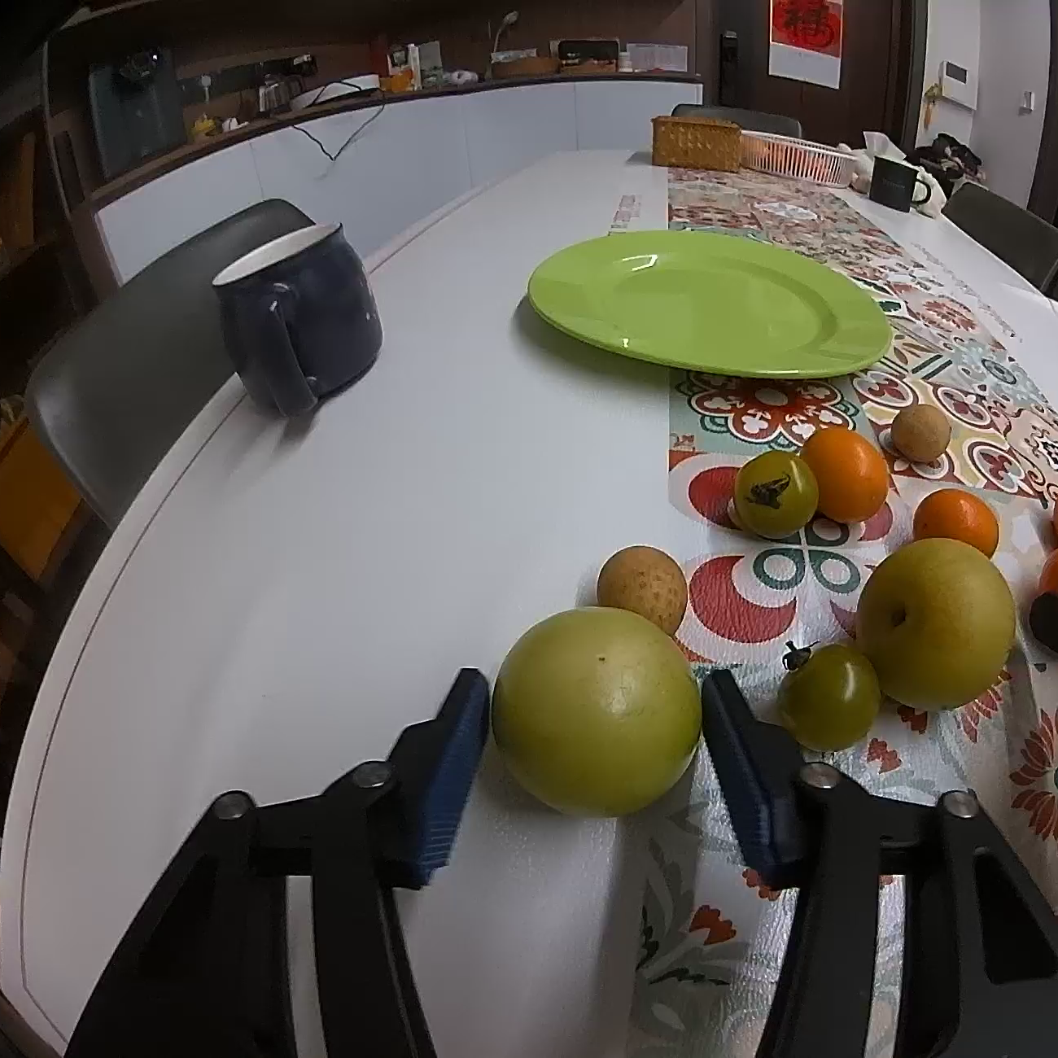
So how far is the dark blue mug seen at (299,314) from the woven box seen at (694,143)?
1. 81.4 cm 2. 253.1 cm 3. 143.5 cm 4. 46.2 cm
1.
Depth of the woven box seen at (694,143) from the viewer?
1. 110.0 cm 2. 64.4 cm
2.
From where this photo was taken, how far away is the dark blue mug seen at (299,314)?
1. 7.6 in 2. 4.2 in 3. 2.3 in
1.
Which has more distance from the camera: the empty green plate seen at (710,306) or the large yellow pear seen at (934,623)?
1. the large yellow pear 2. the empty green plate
2.
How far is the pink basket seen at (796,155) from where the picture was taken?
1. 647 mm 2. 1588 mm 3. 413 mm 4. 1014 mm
1.
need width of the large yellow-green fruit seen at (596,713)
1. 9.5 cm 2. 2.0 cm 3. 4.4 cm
3.
